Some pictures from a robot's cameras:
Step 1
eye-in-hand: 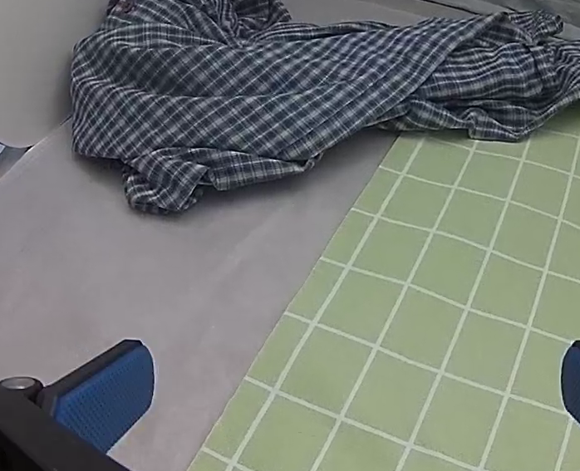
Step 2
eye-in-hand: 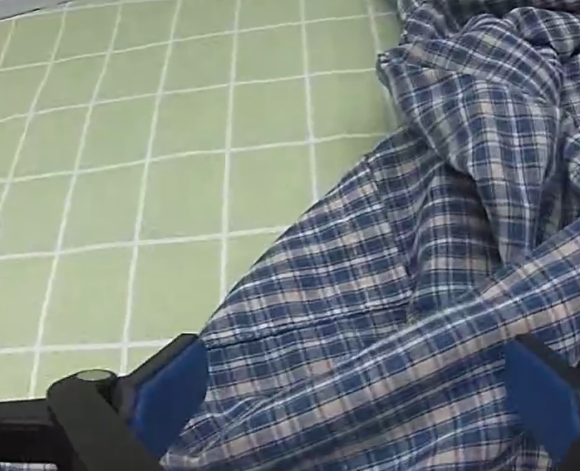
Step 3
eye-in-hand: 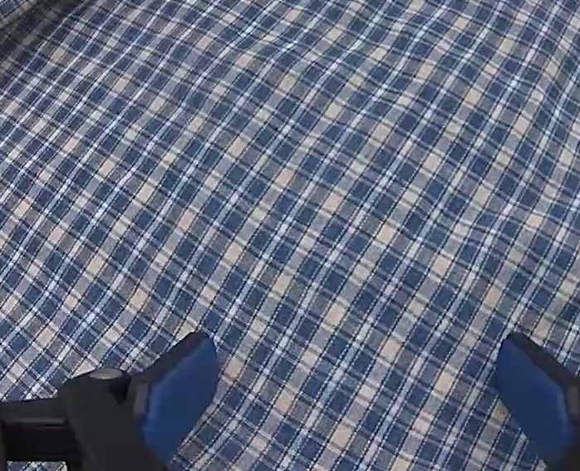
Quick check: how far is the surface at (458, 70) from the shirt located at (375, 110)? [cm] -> Roughly 3.1 centimetres.
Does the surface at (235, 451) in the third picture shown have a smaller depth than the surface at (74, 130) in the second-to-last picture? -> Yes.
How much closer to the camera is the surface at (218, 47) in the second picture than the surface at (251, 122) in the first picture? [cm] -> 9.1 centimetres.
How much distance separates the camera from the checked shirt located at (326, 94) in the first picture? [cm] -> Roughly 43.2 centimetres.
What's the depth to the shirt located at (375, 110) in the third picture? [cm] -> Roughly 18.8 centimetres.
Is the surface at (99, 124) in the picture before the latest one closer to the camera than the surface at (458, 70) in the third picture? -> No.
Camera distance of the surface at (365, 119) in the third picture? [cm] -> Roughly 18.8 centimetres.
